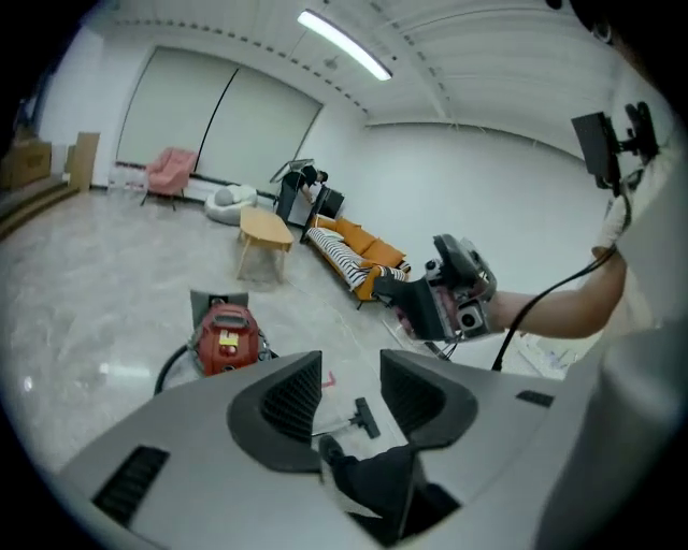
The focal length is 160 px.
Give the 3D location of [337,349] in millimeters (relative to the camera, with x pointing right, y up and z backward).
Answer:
(-73, -589, -1180)

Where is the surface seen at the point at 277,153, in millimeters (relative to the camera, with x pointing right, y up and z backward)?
(-1309, 2305, -2544)

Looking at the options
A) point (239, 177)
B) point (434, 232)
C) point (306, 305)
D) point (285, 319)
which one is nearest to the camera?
point (285, 319)

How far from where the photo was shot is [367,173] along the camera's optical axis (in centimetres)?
272.7

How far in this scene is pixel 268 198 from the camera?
2919 millimetres

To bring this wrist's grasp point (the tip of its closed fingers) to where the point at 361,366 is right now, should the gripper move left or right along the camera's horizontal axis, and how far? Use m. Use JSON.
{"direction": "right", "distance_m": 0.108}

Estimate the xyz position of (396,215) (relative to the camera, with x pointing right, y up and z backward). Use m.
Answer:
(0.720, 0.846, -2.227)

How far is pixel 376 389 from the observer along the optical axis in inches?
39.27

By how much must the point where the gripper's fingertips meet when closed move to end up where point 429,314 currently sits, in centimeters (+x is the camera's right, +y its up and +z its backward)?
(10.3, -0.1, -9.0)

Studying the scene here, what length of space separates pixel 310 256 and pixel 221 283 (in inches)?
55.93

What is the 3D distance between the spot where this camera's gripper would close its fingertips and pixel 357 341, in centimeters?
136.7

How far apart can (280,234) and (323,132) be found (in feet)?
8.650

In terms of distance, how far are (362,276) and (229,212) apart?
211.1 centimetres

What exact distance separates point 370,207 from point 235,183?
254.6 cm

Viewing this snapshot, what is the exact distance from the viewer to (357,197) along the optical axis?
2.859m

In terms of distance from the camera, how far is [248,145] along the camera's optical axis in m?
2.198

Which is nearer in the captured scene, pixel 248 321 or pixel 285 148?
pixel 248 321

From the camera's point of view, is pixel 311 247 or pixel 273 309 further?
pixel 311 247

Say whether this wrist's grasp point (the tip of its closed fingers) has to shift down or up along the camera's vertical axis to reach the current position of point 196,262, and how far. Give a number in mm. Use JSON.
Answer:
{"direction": "up", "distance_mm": 154}

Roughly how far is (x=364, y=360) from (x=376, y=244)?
4.897 feet

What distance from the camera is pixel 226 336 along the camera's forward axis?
0.466 meters

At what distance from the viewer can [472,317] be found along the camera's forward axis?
173 mm

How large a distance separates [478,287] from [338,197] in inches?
121.79

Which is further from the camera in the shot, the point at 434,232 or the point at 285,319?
the point at 434,232

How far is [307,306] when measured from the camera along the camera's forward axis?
146.5cm

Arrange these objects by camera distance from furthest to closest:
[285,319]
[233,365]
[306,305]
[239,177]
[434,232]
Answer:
1. [239,177]
2. [434,232]
3. [306,305]
4. [285,319]
5. [233,365]

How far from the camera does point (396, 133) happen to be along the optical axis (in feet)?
7.465
